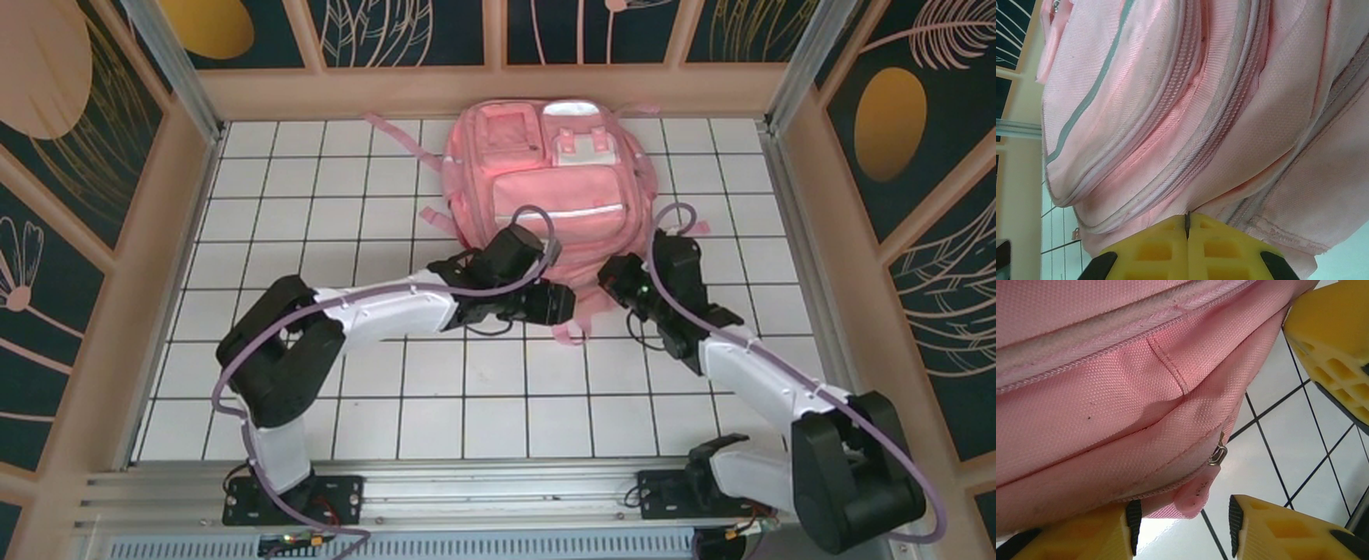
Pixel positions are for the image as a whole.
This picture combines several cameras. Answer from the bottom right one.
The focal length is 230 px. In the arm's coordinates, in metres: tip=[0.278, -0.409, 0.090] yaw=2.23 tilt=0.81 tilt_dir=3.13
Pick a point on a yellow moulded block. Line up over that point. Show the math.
Yellow moulded block: at (1329, 338)
Where the gripper would land: (1122, 484)
Gap right in the image: about 0.028 m
Gap up in the image: about 0.059 m
Image right, in the arm's axes = (cos(yaw), sin(yaw)) = (cos(2.23), sin(2.23)) = (-0.612, 0.790)
Image up, in the arm's axes = (-sin(yaw), cos(yaw)) = (-0.790, -0.612)
Move = gap right * image right + gap up * image up = 0.028 * (-0.612, 0.790) + 0.059 * (-0.790, -0.612) = (-0.064, -0.014) m
Target = tip + move = (0.278, -0.409) + (-0.064, -0.014) = (0.214, -0.423) m
Length of the move = sqrt((-0.064)^2 + (-0.014)^2) = 0.066 m
Lined up to begin with (within 0.02 m)? 0.066 >= 0.02, so no
